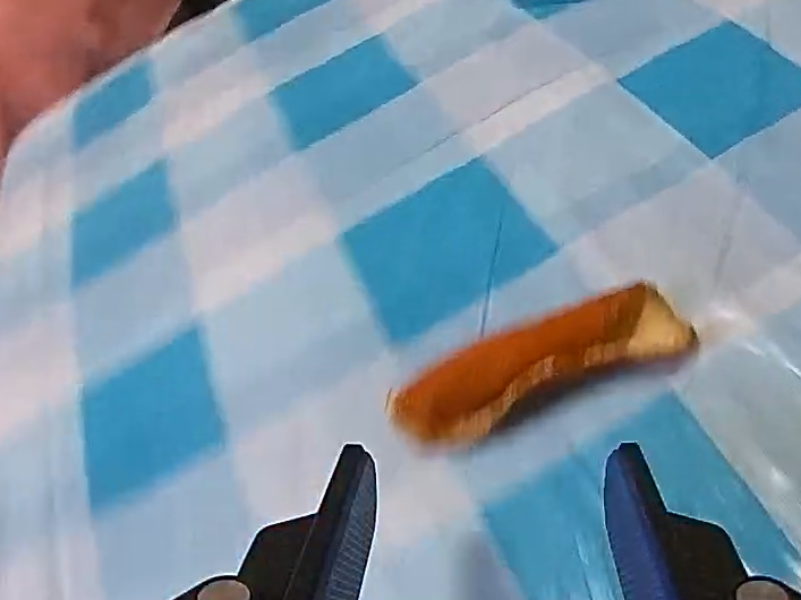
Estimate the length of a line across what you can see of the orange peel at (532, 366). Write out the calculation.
Physical size: about 7.6 cm
Edge pixels: (394, 425), (673, 308)
Apparent size = sqrt((673 - 394)^2 + (425 - 308)^2) = 303 px
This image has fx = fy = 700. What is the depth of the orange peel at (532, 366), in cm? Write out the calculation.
Distance from the camera = focal length * physical size / apparent size = 700 * 7.6 / 303 = 17.6 cm
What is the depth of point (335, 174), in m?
0.250
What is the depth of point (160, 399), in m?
0.210
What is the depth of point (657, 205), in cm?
20.3
